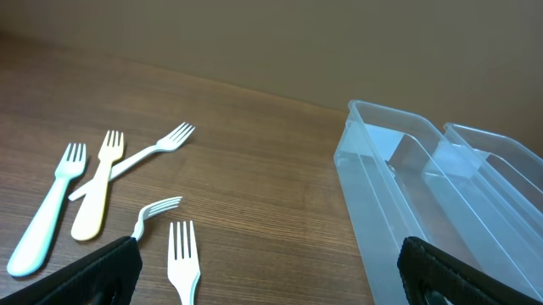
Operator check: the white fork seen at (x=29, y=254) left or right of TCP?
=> left
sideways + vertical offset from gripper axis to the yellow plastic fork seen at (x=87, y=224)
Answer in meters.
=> left by 0.168, then down by 0.095
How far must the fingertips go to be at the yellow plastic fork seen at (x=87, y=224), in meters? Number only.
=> 0.229
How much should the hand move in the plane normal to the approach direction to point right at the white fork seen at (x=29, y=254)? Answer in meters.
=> left by 0.191, then down by 0.095
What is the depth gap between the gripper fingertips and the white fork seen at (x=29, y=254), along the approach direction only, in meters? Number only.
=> 0.087
